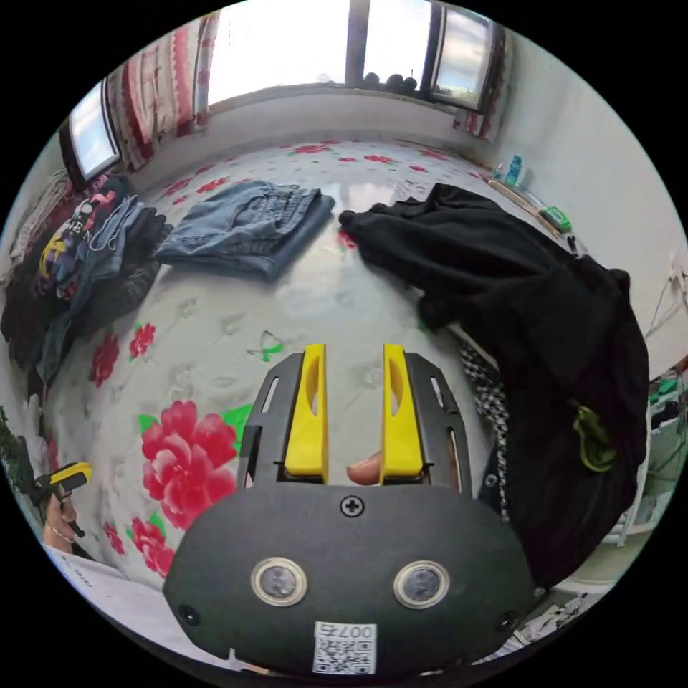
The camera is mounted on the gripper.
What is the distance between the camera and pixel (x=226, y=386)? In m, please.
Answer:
The depth is 0.274 meters.
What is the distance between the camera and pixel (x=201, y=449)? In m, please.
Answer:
The depth is 0.231 meters.
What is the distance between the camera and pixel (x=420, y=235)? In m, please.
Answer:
The depth is 0.303 meters.
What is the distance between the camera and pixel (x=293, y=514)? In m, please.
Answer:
The depth is 0.042 meters.
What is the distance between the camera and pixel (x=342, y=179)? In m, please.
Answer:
The depth is 0.573 meters.
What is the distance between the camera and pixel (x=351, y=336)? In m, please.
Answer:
The depth is 0.317 meters.
